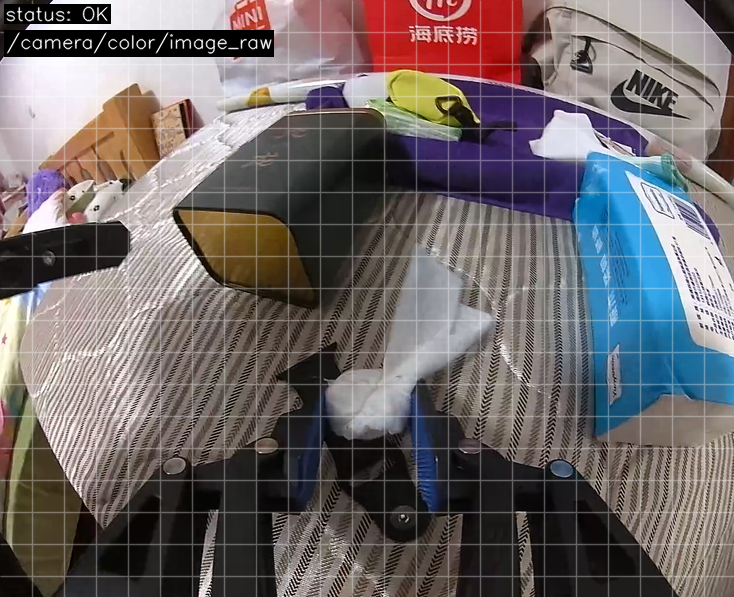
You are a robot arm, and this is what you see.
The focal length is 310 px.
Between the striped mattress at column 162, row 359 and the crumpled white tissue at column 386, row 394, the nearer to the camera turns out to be the crumpled white tissue.
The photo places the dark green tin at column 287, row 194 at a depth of 11.8cm.
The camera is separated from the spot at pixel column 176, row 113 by 60.3cm.
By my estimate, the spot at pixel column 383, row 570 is 8.3cm from the camera.
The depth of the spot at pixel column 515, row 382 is 12.3cm.
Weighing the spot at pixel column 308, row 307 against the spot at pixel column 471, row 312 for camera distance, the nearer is the spot at pixel column 471, row 312.
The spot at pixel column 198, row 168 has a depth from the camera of 30.5cm.
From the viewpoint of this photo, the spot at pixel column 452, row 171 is 18.7cm away.
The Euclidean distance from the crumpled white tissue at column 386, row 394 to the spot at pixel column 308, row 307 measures 7.0cm.
